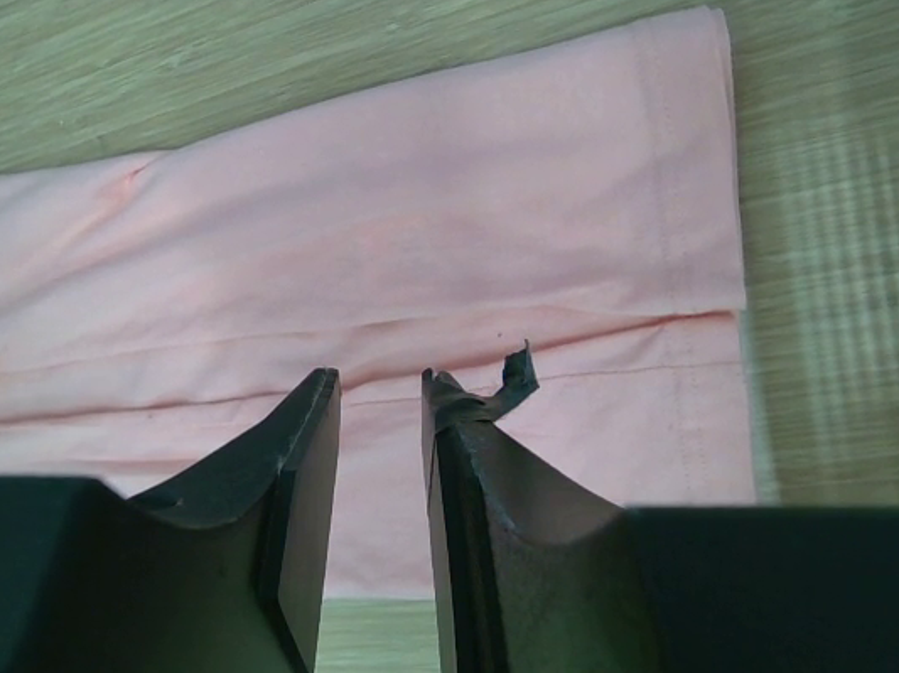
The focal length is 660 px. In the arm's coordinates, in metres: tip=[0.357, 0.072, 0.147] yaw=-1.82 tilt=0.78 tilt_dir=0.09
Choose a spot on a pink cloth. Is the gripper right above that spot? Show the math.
Pink cloth: pixel (102, 317)
Where the gripper would land: (483, 304)
Gap right in the picture ~ -0.190 m
Gap up in the picture ~ -0.016 m
Picture right, in the arm's axes = (cos(yaw), sin(yaw)) = (cos(-1.82), sin(-1.82)) = (-0.247, -0.969)
Picture up, in the arm's axes = (-sin(yaw), cos(yaw)) = (0.969, -0.247)
Move = gap right * picture right + gap up * picture up = -0.190 * (-0.247, -0.969) + (-0.016) * (0.969, -0.247) = (0.031, 0.188) m
Goal = tip + move = (0.357, 0.072) + (0.031, 0.188) = (0.388, 0.260) m
Length of the move = sqrt(0.031**2 + 0.188**2) = 0.191 m
Lined up (within 0.02 m)? 0.191 >= 0.02, so no
